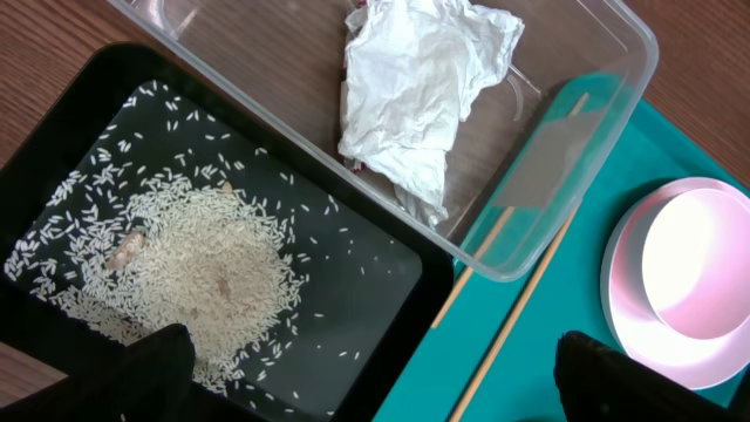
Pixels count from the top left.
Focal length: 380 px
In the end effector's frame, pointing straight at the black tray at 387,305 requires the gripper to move down.
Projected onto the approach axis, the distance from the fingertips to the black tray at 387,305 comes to 16.2cm.
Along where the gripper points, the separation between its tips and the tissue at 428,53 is 20.6cm.
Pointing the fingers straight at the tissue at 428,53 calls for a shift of 3.4cm to the right and 5.6cm up.
